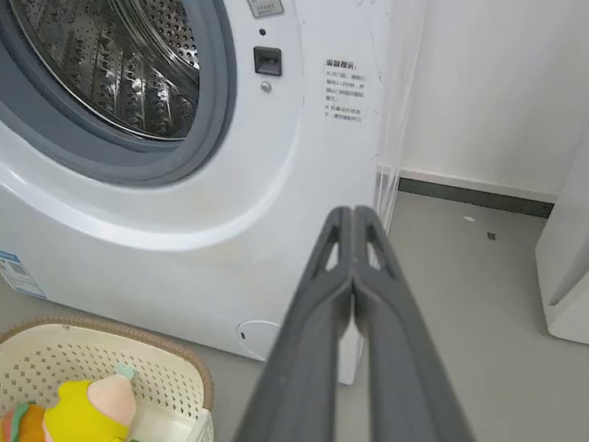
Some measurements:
Input: Which one's further back, the spot at pixel (372, 126) or the spot at pixel (485, 410)?
Output: the spot at pixel (485, 410)
Input: What's the depth to the spot at pixel (128, 44)?
Output: 653 mm
Input: How far apart, point to point, are the plush toy seen at (73, 431) and the spot at pixel (386, 91)?
Output: 521 mm
Input: how far apart the spot at pixel (494, 432) and the washing machine seen at (154, 257)
Output: 521 mm
Input: hey which is further back, the spot at pixel (386, 91) or the plush toy seen at (73, 431)
Output: the plush toy seen at (73, 431)
